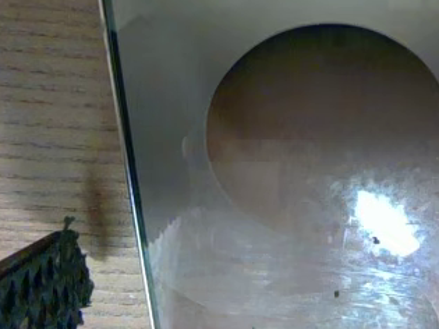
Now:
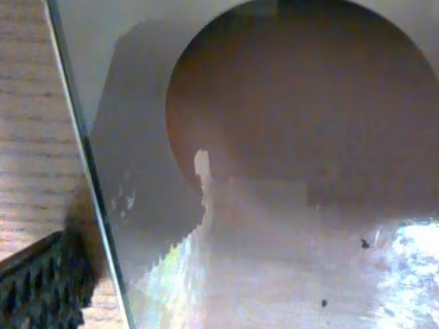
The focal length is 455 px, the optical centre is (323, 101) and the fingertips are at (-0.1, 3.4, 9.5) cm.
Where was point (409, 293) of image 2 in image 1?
[411, 283]
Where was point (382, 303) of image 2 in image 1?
[388, 292]
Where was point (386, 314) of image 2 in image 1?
[391, 302]
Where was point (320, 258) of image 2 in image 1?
[334, 253]
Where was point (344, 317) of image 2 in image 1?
[353, 305]
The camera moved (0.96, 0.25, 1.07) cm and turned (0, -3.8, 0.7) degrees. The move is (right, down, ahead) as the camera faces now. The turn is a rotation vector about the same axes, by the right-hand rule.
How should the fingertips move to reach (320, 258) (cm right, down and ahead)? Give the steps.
Match in image 1: (334, 253)
Lens distortion: small
Without the rotation = (334, 253) rotated by (0, 3.8, -0.7) degrees = (366, 253)
Shift in x = 366 - 320 = 46 px
Pixels from centre = 366 - 323 = 43 px
Depth = (focal length * move right - pixels from centre * move ahead) / shift = (455 * 0.96 - 43 * 1.07) / 46 = (436.8 - 46.01) / 46 = 390.79 / 46 = 8.5 cm
Right of the camera = (x - centre x) * depth / focal length = (320 - 323) * 8.5 / 455 = -0.1 cm
Down from the camera = (y - centre y) * depth / focal length = (258 - 101) * 8.5 / 455 = 2.9 cm
From the fingertips = (right, down, depth) - fingertips = (-0.1, 2.9, 8.5) - (-0.1, 3.4, 9.5) = (0.0, -0.5, -1.0) cm
Between the fingers? yes
